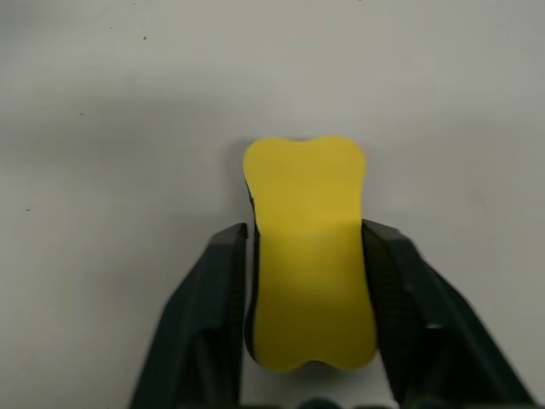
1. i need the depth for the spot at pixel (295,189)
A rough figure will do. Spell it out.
Ten centimetres
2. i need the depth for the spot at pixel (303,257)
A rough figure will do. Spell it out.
Nine centimetres
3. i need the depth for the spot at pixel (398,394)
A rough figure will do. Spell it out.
Seven centimetres
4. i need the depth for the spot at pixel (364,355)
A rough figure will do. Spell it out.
Eight centimetres
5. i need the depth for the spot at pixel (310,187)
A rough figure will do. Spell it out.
Ten centimetres
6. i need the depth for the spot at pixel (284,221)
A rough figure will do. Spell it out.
Nine centimetres
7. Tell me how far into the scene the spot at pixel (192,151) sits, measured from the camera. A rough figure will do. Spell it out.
Twelve centimetres
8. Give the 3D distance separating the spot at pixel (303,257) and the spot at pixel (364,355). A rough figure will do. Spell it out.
Three centimetres
